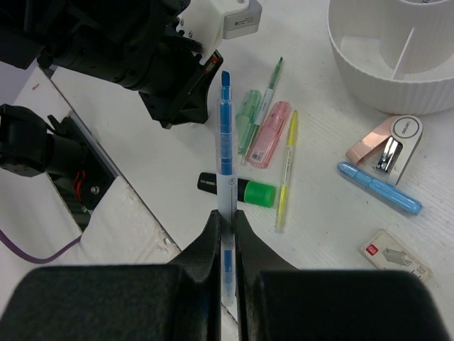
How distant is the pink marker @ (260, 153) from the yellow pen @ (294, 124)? 51 millimeters
